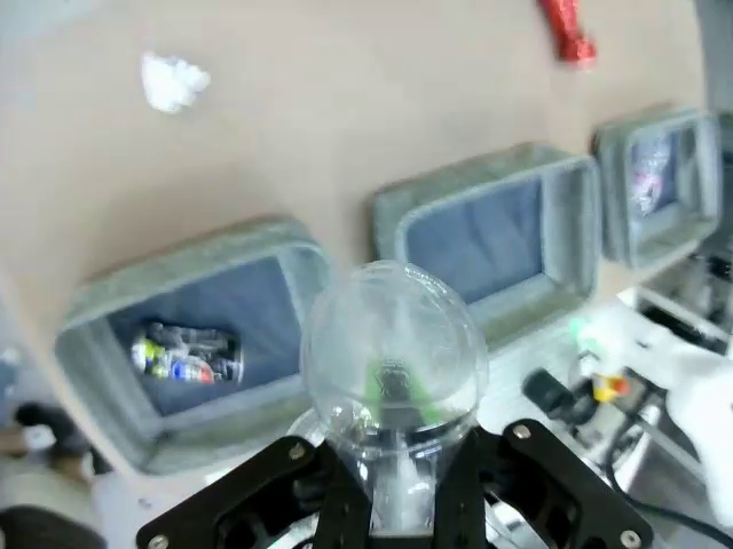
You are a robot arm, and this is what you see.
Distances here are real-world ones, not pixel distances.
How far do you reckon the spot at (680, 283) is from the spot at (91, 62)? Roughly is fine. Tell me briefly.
The distance is about 328 cm.
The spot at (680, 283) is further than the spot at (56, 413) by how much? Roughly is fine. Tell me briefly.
124 cm more distance.
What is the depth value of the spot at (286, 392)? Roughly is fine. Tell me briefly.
50 cm from the camera.
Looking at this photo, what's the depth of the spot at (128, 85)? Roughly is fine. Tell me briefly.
I'd estimate 32 cm.
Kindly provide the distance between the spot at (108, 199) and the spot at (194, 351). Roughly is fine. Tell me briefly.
approx 18 cm
